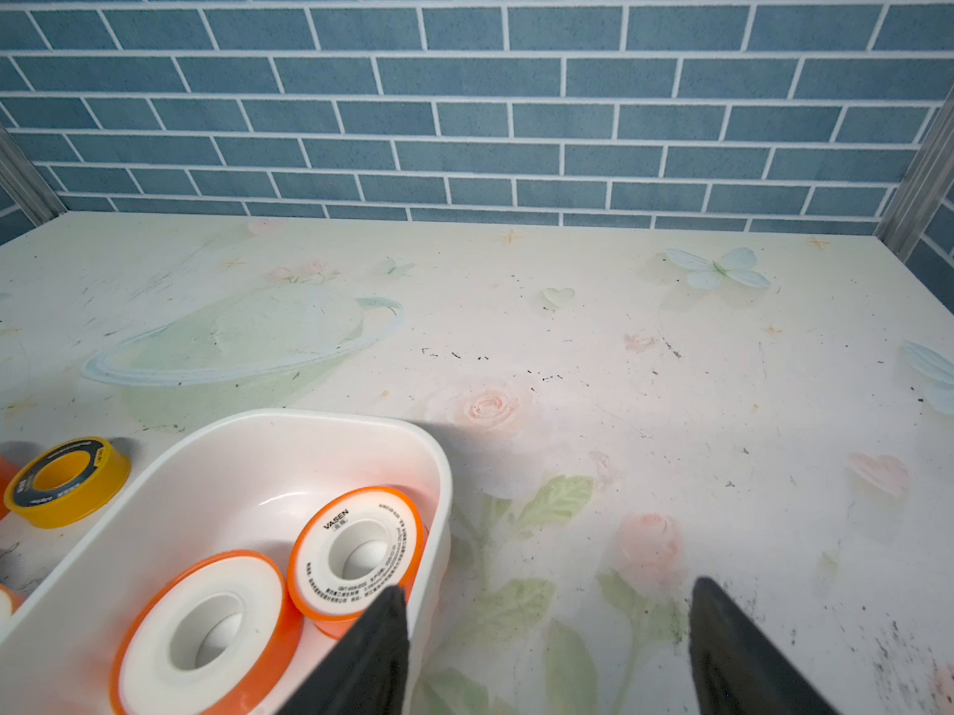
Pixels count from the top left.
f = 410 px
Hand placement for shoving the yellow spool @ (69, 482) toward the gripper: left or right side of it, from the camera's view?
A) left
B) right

A)

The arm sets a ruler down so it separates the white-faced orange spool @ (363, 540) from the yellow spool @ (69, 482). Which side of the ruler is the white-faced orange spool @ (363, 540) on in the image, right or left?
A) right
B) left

A)

